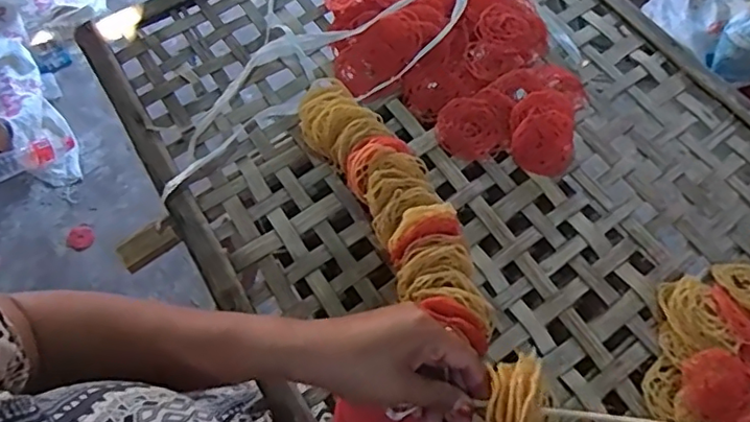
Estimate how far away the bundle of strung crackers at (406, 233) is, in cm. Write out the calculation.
Edge pixels: (321, 80), (485, 352)
Actual span ≈ 30.2 cm
Apparent span = sqrt((485 - 321)^2 + (352 - 80)^2) = 318 px
Focal length ≈ 590 px
Depth = focal length * actual span / apparent span = 590 * 30.2 / 318 = 56.0 cm
